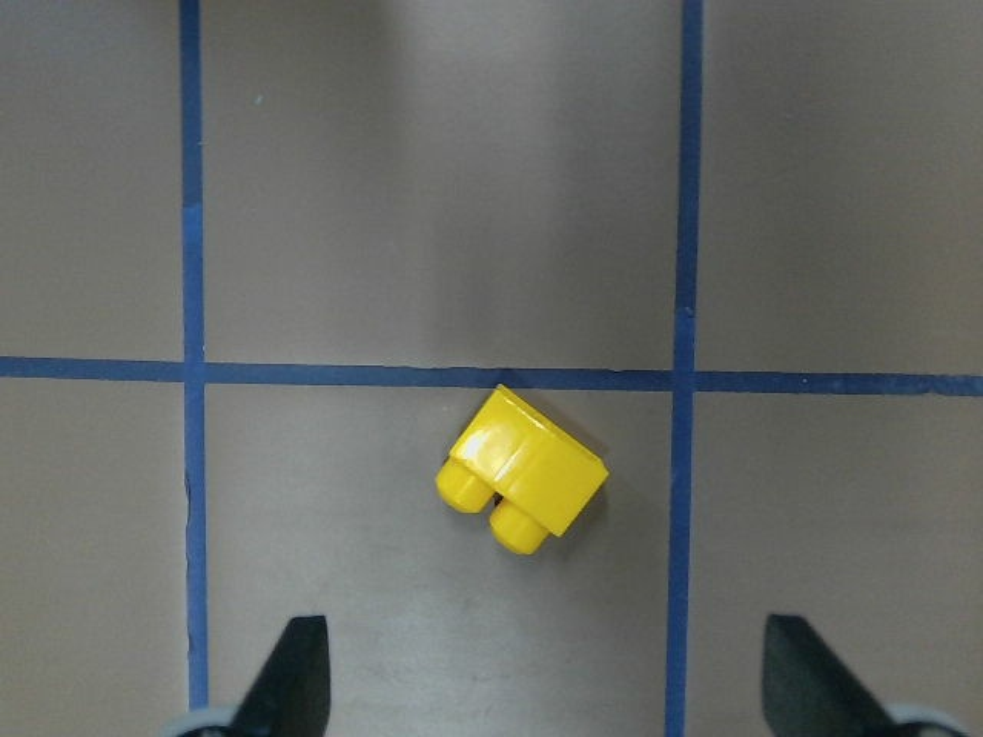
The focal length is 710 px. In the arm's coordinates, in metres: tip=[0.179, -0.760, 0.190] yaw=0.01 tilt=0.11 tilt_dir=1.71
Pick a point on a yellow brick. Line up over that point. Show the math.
Yellow brick: pixel (522, 473)
Going straight down, the gripper lands at: (531, 497)
Offset right in the image ≈ -0.004 m
Offset up in the image ≈ 0.011 m
Image right, in the arm's axes = (cos(yaw), sin(yaw)) = (cos(0.01), sin(0.01)) = (1.000, 0.010)
Image up, in the arm's axes = (-sin(yaw), cos(yaw)) = (-0.010, 1.000)
Move = offset right × image right + offset up × image up = -0.004 × (1.000, 0.010) + 0.011 × (-0.010, 1.000) = (-0.004, 0.011) m
New position = tip + move = (0.179, -0.760) + (-0.004, 0.011) = (0.175, -0.749) m
Distance to move = √((-0.004)² + 0.011²) = 0.012 m
Lined up before moving (within 0.02 m)? 0.012 < 0.02, so yes
